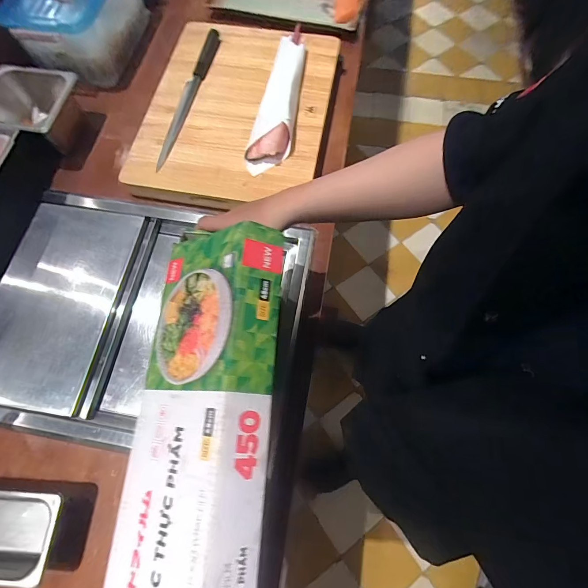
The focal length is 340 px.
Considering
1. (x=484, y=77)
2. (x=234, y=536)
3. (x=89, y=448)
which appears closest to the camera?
(x=234, y=536)

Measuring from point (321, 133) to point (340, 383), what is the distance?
36.88 inches

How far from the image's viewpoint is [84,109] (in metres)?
0.75

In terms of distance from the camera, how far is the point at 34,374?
22.33 inches

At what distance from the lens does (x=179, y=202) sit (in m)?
0.68

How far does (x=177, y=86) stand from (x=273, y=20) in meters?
0.31

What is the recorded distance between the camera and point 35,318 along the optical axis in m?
0.60

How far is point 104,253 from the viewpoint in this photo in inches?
25.22

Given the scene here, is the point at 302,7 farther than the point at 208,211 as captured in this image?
Yes

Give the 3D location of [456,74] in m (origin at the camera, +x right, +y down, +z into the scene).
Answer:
(1.010, -1.363, 2.082)

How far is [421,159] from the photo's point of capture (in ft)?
1.29

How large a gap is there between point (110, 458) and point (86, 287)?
298 millimetres

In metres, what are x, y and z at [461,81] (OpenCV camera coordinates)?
(1.063, -1.348, 2.128)

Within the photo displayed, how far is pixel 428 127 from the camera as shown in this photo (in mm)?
2028

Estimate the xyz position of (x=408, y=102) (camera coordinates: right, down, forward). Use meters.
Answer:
(0.626, -1.042, 1.827)

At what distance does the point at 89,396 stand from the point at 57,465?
0.345 feet

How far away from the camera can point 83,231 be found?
65.6cm

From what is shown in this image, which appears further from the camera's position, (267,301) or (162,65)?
(162,65)

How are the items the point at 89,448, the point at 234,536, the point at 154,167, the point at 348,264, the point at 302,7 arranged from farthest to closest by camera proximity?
the point at 348,264 → the point at 302,7 → the point at 154,167 → the point at 89,448 → the point at 234,536

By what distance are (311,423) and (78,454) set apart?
876 mm

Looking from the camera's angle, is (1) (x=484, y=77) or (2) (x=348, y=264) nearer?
(2) (x=348, y=264)

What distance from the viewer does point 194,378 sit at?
36.7cm

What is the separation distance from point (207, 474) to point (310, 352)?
1003mm
